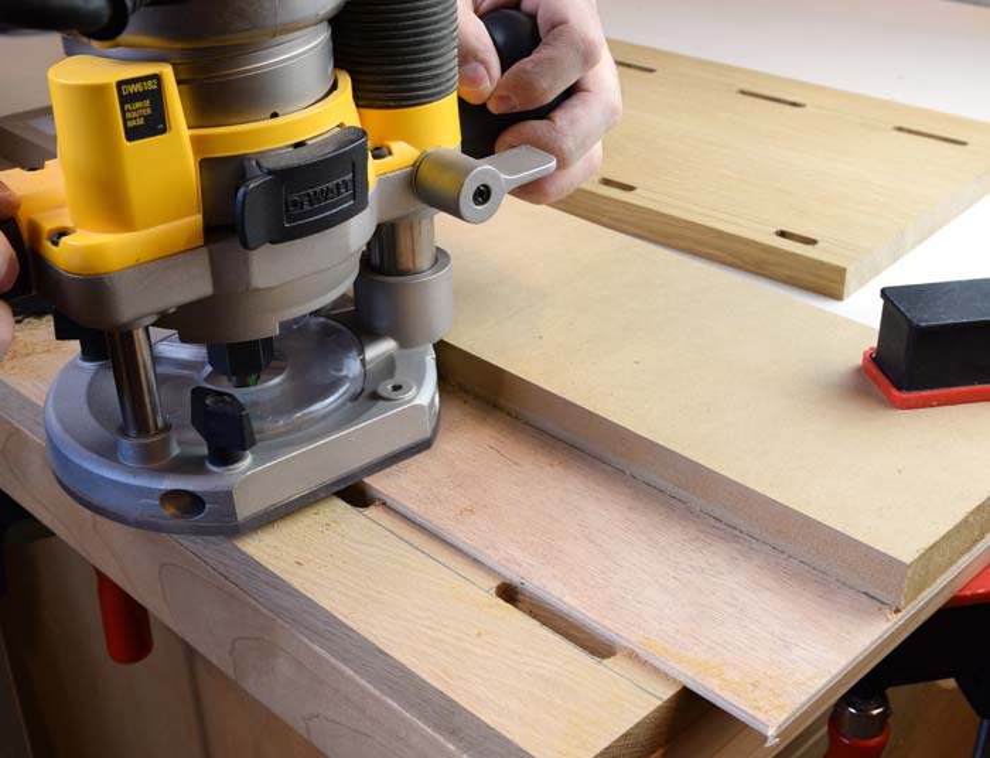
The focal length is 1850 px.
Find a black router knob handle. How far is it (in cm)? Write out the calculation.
Pixel: (509, 53)
Opposite edges: (482, 157), (522, 13)
Apparent span = √((522 - 482)² + (157 - 13)²) = 149 px
Physical span ≈ 6.7 cm
Depth = focal length · physical span / apparent span = 1850 · 6.7 / 149 = 83.2 cm
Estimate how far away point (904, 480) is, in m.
0.703
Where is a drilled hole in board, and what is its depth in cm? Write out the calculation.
Pixel: (556, 621)
Opposite edges: (495, 587), (614, 655)
Apparent span = √((614 - 495)² + (655 - 587)²) = 137 px
Physical span ≈ 5.0 cm
Depth = focal length · physical span / apparent span = 1850 · 5.0 / 137 = 67.5 cm
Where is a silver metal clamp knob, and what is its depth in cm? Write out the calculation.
Pixel: (477, 180)
Opposite edges: (415, 188), (556, 166)
Apparent span = √((556 - 415)² + (188 - 166)²) = 143 px
Physical span ≈ 5.4 cm
Depth = focal length · physical span / apparent span = 1850 · 5.4 / 143 = 69.9 cm
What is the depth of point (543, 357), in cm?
78.1
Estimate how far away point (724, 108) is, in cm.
106.4
